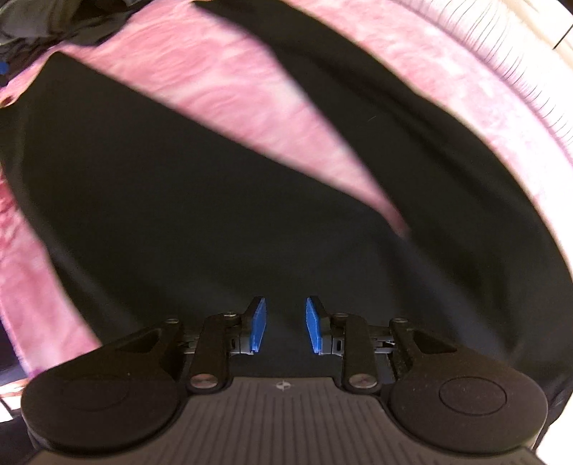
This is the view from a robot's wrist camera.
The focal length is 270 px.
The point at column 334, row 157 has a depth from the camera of 25.3 centimetres.
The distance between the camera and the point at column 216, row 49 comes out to 28.6 centimetres.
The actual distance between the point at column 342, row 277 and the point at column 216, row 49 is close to 33.5 centimetres.
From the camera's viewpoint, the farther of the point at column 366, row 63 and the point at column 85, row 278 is the point at column 366, row 63.
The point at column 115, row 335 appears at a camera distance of 18.4 centimetres.
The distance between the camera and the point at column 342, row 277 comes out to 21.5 centimetres.
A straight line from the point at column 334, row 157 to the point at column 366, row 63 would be 17.7 centimetres long.
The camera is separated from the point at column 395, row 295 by 21.4 centimetres.
